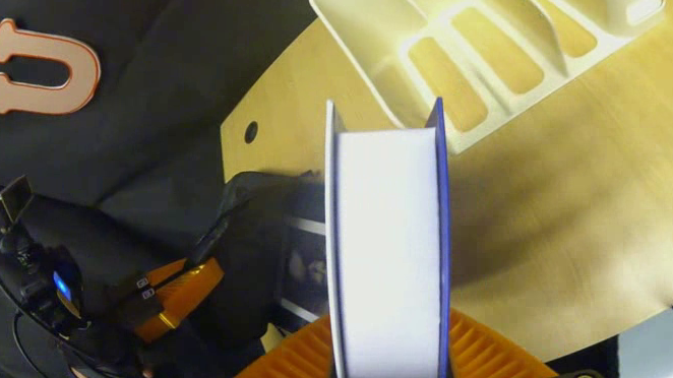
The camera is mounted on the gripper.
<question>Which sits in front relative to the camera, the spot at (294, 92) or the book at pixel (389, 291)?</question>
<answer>Should be the book at pixel (389, 291).</answer>
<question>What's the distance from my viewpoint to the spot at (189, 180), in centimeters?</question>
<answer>Close to 98.5 centimeters.</answer>
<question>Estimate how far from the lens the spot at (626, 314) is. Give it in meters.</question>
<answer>The depth is 0.194 meters.</answer>
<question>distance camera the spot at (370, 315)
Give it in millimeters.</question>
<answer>Roughly 87 millimeters.</answer>
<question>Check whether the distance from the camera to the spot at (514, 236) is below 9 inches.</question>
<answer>No.</answer>
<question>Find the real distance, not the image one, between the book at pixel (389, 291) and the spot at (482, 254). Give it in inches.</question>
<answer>About 10.9 inches, straight-line.</answer>
